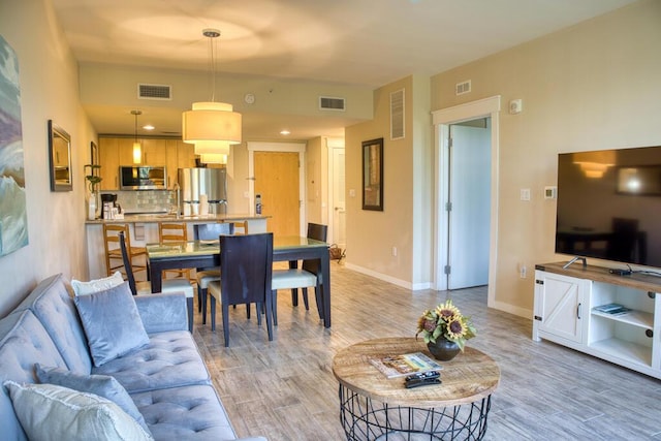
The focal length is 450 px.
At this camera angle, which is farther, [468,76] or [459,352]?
[468,76]

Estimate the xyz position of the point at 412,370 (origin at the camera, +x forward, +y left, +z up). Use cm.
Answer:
(202, -37, -68)

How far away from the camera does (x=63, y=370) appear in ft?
4.61

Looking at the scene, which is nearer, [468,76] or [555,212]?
[555,212]

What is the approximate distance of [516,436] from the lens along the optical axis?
2273mm

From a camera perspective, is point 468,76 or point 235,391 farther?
point 468,76

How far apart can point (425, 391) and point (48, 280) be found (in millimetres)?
1961

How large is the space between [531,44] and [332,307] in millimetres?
3267

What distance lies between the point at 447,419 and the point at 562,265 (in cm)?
182

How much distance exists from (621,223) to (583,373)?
1.09 metres

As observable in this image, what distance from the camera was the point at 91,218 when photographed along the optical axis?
5570mm

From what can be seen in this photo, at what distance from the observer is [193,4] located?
10.9 feet

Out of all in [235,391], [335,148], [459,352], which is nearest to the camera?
[459,352]

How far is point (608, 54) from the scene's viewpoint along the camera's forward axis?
11.7 ft

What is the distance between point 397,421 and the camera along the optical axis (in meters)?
2.41

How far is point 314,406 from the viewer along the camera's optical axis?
2623mm

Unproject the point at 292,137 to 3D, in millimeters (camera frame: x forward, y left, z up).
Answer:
(8523, 719, 1576)

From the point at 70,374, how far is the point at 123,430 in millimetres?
435

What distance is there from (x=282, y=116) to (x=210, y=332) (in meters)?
3.12

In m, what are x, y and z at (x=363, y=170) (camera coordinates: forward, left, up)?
(6.65, -0.48, 0.74)

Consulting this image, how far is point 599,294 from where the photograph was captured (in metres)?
3.32

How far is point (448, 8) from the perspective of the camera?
11.3ft

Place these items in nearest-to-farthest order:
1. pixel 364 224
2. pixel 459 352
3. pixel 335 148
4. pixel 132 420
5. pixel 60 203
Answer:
pixel 132 420
pixel 459 352
pixel 60 203
pixel 364 224
pixel 335 148
